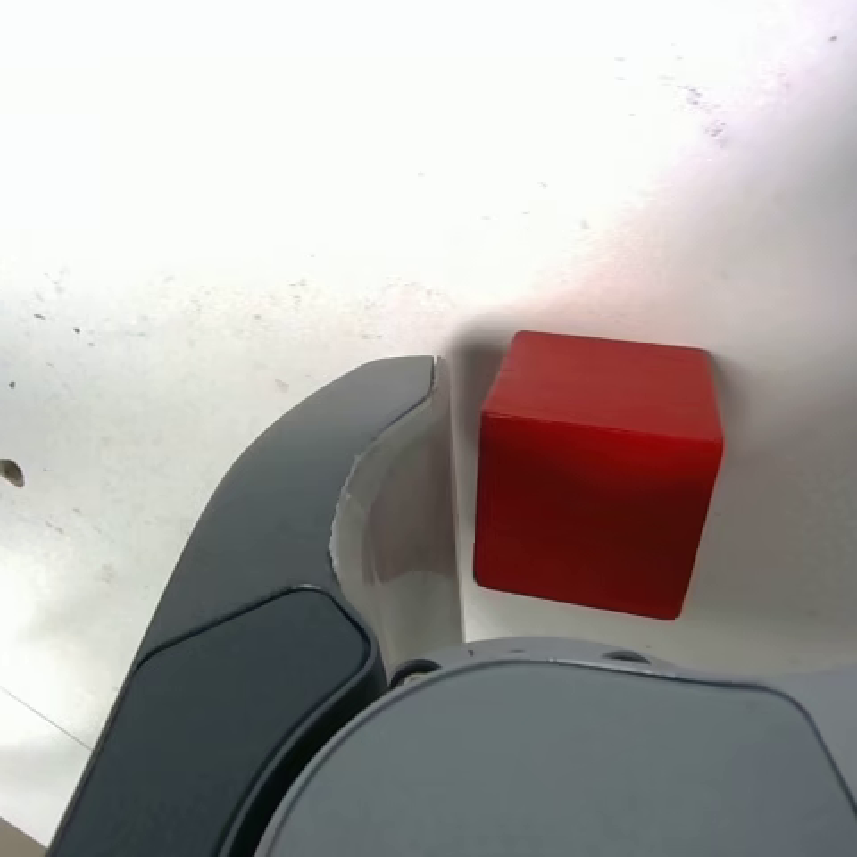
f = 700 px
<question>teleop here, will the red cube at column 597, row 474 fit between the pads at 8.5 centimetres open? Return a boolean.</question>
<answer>true</answer>
